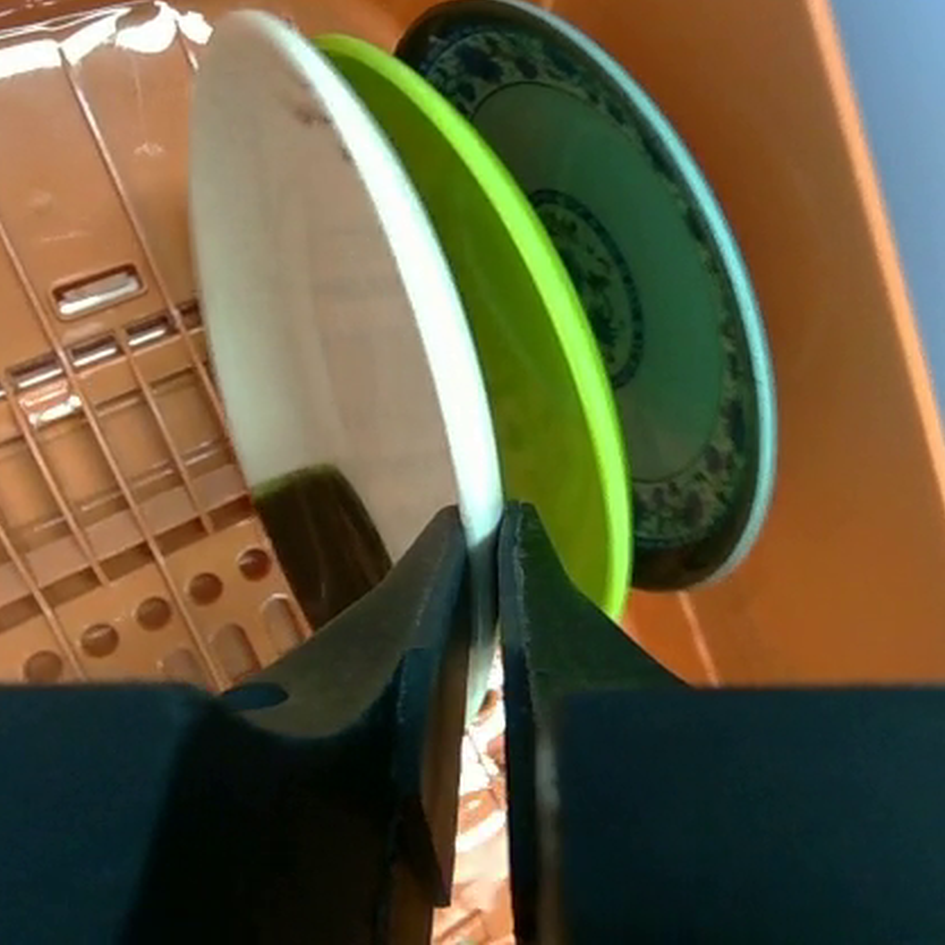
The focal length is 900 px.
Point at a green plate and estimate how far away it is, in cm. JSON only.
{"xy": [551, 399], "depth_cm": 15.6}
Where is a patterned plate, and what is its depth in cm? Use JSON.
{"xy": [622, 198], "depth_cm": 18.9}
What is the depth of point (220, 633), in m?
0.27
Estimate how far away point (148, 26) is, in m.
0.24
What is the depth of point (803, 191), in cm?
18.0
